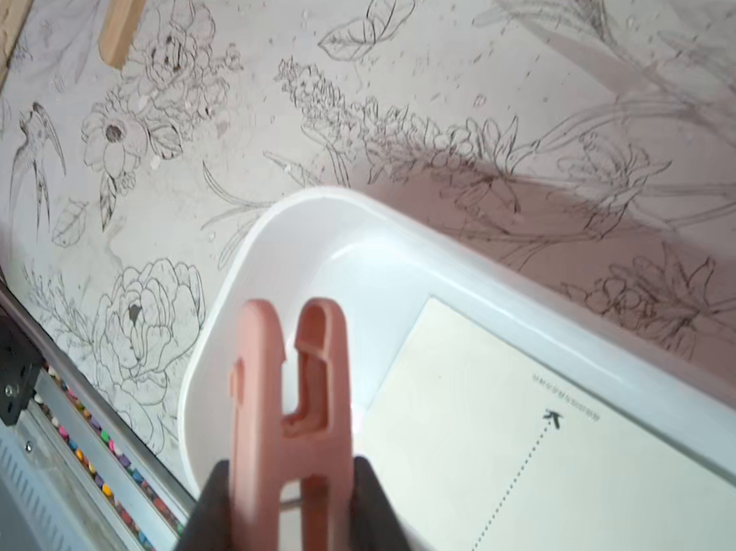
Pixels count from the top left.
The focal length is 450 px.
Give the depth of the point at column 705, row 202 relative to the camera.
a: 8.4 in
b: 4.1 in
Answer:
a
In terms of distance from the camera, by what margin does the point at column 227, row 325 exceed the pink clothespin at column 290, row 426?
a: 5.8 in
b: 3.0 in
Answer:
a
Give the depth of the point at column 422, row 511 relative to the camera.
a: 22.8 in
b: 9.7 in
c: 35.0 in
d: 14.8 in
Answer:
b
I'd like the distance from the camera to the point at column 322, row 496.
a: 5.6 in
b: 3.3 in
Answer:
b
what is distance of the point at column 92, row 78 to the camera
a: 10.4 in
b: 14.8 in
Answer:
b
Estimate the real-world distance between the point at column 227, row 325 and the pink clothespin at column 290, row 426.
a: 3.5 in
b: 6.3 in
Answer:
b
